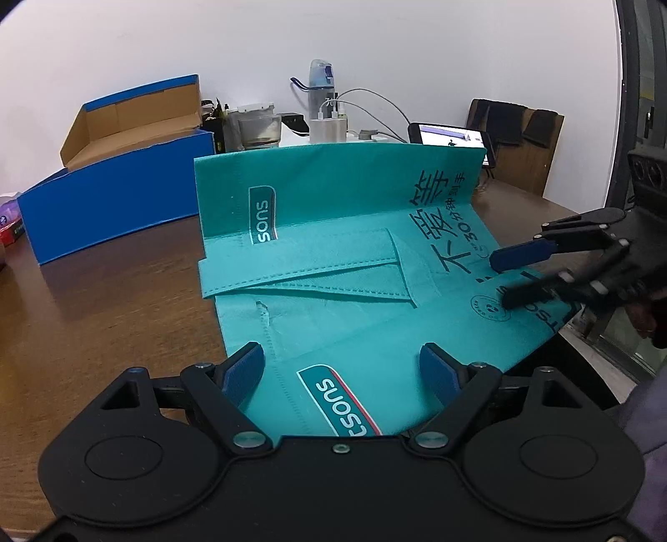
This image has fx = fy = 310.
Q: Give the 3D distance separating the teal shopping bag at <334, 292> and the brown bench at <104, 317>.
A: About 19.1 centimetres
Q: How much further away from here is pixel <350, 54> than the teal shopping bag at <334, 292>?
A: About 56.7 centimetres
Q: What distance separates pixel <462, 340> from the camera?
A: About 16.8 centimetres
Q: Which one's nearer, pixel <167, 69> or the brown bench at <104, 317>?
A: The brown bench at <104, 317>
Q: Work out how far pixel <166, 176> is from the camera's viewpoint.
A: About 32.6 centimetres
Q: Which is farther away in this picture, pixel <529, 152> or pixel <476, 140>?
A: Pixel <529, 152>
